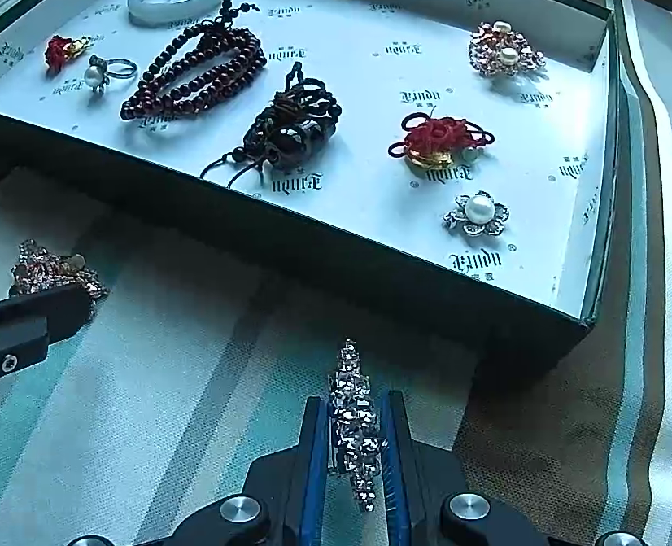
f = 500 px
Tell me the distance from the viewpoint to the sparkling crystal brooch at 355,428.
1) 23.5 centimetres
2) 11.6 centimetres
2)

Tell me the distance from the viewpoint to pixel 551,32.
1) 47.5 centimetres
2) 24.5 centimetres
2)

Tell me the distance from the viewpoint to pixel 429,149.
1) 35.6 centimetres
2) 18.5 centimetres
2)

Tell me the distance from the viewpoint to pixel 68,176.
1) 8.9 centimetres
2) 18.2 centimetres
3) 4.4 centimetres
2)

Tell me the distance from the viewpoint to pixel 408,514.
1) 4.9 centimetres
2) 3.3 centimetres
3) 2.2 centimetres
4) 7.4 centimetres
4)

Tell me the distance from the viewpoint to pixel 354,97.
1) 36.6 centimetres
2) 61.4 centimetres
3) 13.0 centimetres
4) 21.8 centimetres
4)

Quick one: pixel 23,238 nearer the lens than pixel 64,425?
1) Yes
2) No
2)

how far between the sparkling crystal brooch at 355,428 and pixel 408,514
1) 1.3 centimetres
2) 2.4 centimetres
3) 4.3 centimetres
3)

